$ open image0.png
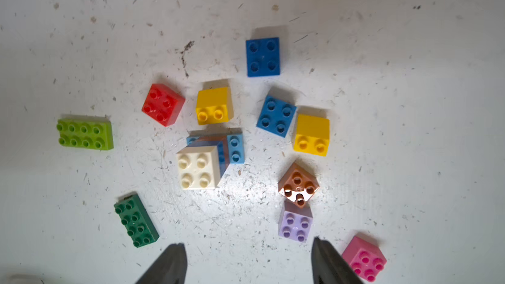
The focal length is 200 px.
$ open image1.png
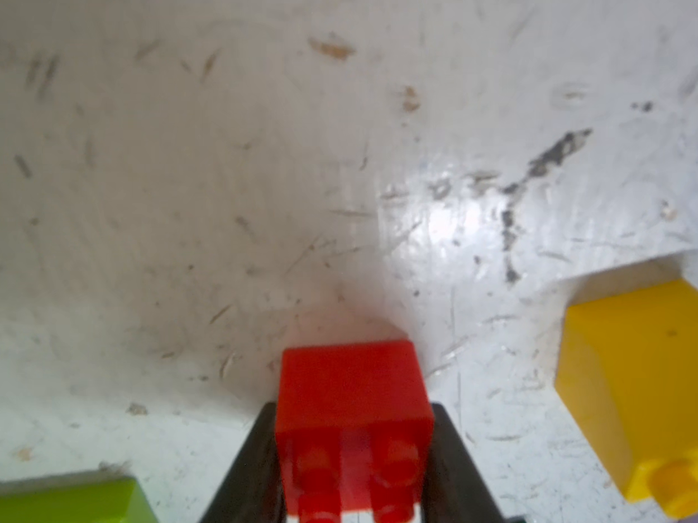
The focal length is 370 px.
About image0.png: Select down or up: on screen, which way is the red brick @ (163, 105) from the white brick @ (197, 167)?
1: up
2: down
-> 1
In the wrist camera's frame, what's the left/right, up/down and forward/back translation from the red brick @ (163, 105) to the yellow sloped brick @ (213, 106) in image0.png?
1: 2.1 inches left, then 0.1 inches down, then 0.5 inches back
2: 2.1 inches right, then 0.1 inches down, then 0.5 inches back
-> 2
